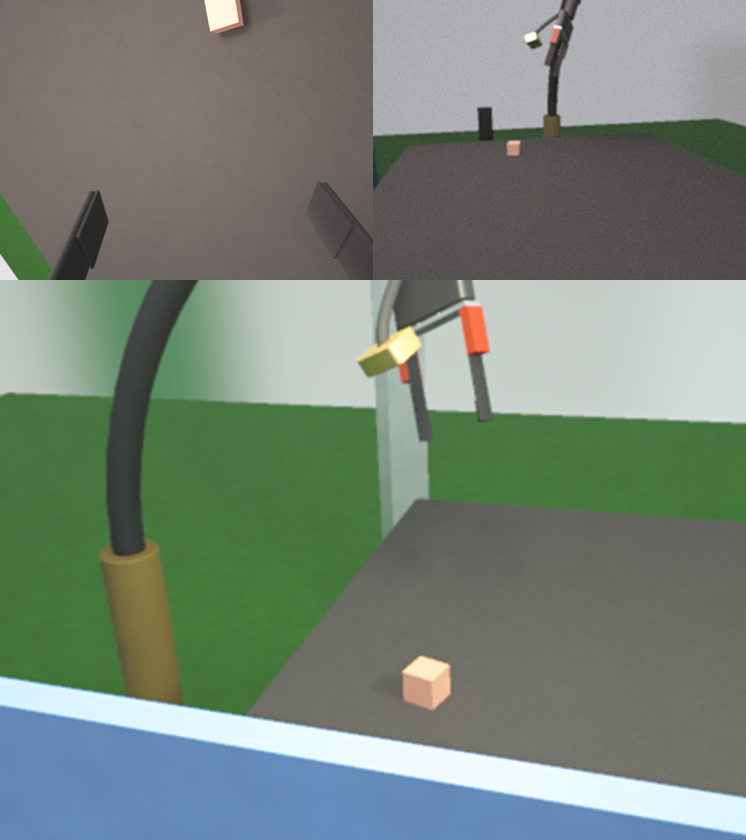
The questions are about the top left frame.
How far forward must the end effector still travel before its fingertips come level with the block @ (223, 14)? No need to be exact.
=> ~25 cm
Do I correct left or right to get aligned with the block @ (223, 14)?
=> right
